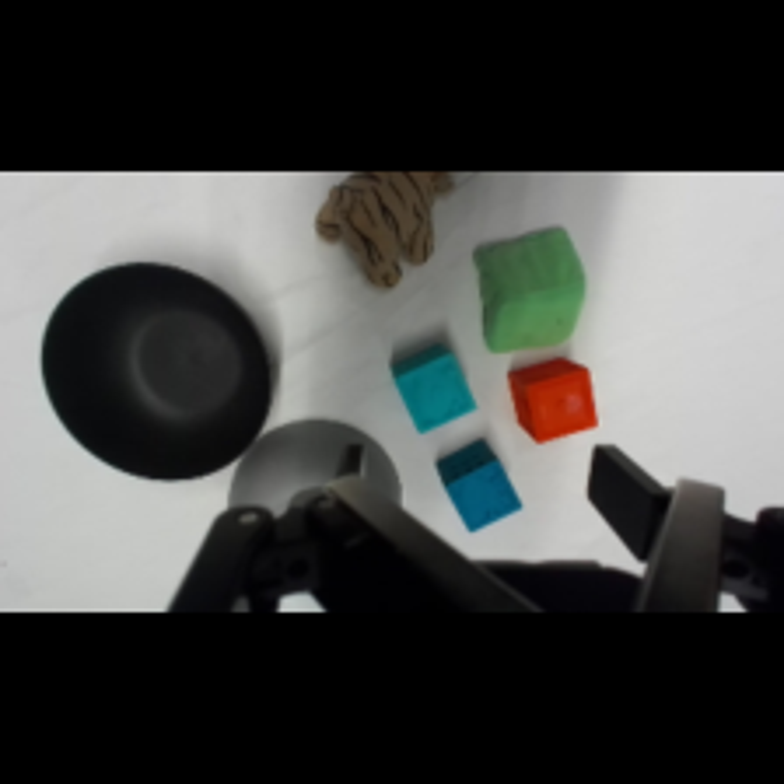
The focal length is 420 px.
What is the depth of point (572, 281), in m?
0.351
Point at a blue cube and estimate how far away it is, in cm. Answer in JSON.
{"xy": [435, 386], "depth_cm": 36.6}
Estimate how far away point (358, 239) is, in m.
0.351
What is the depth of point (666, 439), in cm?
44.7
